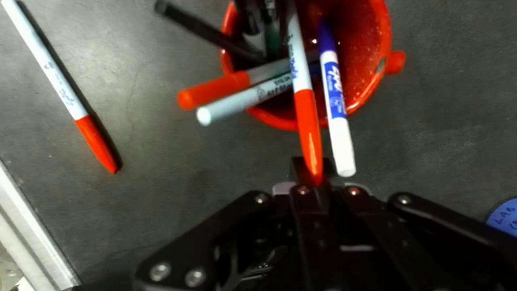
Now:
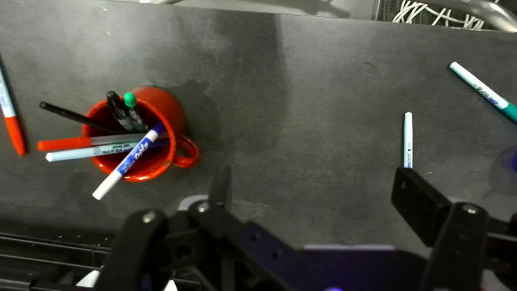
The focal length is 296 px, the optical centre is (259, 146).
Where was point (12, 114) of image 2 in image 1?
[83, 114]
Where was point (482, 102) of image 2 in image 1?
out of view
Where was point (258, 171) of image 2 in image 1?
[458, 75]
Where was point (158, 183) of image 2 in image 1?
hidden
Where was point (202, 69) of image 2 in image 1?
out of view
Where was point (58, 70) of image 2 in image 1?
[126, 18]
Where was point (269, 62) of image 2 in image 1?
out of view
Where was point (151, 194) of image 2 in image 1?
hidden
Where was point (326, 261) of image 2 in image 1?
on the gripper
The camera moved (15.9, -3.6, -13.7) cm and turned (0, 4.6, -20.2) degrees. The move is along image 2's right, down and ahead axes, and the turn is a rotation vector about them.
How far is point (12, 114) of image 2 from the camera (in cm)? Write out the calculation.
Same point in image 1: (83, 114)
Lens distortion: small
Corrected for the turn = (83, 114) rotated by (0, -4.6, 20.2) degrees = (73, 46)
Shift in y = 46 - 114 = -68 px
Pixels from centre = 46 - 146 = -100 px
Depth = (focal length * move down - pixels from centre * move ahead) / shift = (296 * (-3.6) - (-100) * (-13.7)) / (-68) = (-1065.6 - 1370) / (-68) = -2435.6 / (-68) = 35.8 cm
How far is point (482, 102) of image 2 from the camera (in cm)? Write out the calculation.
Same point in image 1: out of view, so can't triangulate
Estimated depth ~ 37.4 cm
